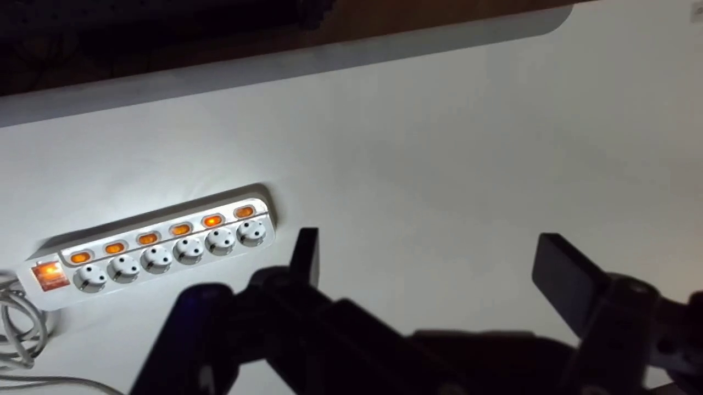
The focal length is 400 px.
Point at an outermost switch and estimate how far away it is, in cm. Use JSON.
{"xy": [244, 211], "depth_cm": 53.1}
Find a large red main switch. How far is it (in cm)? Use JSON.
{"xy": [50, 274], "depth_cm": 50.3}
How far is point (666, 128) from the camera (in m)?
0.669
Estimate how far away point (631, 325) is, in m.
0.092
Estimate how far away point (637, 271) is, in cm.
75.6
